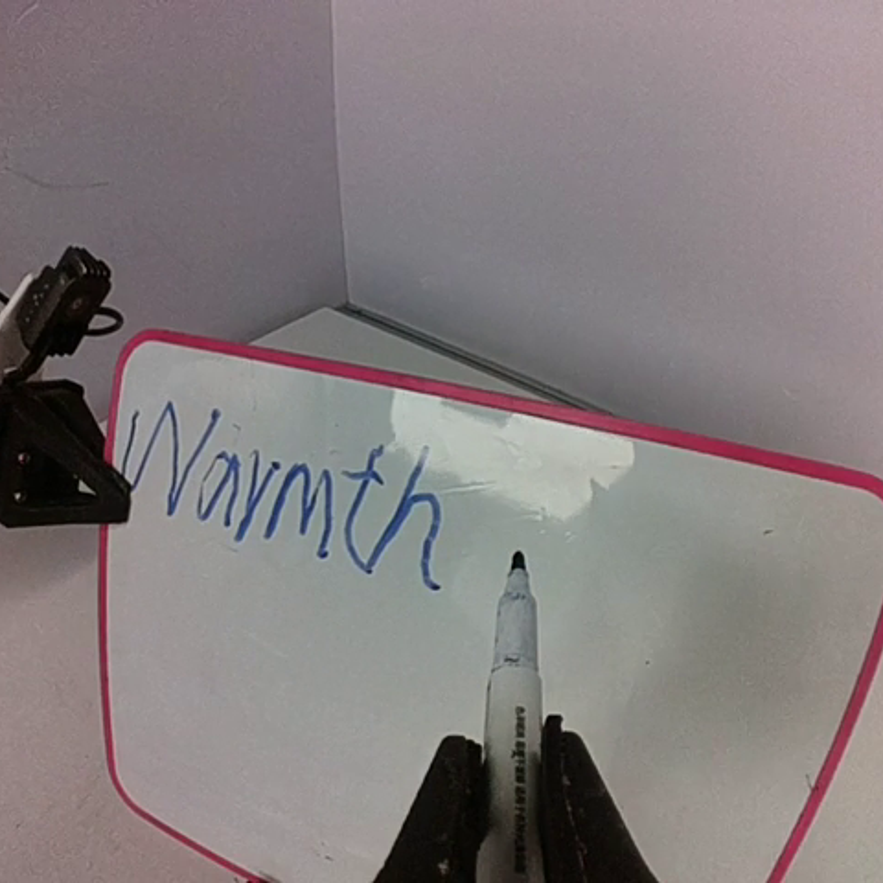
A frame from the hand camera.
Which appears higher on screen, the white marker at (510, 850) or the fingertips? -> the fingertips
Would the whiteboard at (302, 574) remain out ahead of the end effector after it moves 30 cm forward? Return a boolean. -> false
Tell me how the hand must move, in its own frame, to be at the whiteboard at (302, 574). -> left 8.4 cm, down 6.9 cm, forward 13.4 cm
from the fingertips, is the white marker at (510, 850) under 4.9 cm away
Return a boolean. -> true
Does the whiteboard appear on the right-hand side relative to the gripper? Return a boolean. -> false
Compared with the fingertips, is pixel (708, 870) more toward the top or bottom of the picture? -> bottom
